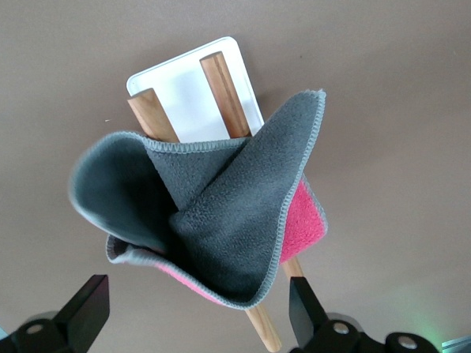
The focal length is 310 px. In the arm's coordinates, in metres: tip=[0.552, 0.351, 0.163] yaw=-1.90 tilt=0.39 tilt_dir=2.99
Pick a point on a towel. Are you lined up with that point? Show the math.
Towel: at (203, 212)
Going straight down, the gripper lands at: (200, 249)
Offset right in the image ≈ 0.003 m
Offset up in the image ≈ 0.025 m
Image right, in the arm's axes = (cos(yaw), sin(yaw)) = (cos(-1.90), sin(-1.90)) = (-0.323, -0.946)
Image up, in the arm's axes = (-sin(yaw), cos(yaw)) = (0.946, -0.323)
Move = offset right · image right + offset up · image up = 0.003 · (-0.323, -0.946) + 0.025 · (0.946, -0.323) = (0.023, -0.011) m
Goal = tip + move = (0.552, 0.351) + (0.023, -0.011) = (0.575, 0.340) m
Distance to move = √(0.023² + (-0.011)²) = 0.025 m
Lined up (within 0.02 m)? 0.025 ≥ 0.02, so no
